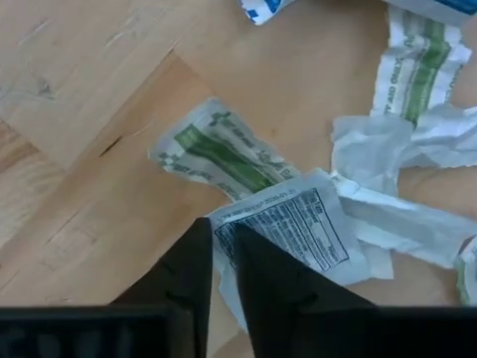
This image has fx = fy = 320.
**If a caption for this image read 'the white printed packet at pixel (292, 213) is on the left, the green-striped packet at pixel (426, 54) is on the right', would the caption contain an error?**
no

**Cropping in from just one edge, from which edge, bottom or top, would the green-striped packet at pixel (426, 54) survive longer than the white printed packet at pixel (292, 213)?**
bottom

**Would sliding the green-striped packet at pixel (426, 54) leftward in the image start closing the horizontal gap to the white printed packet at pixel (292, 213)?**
yes

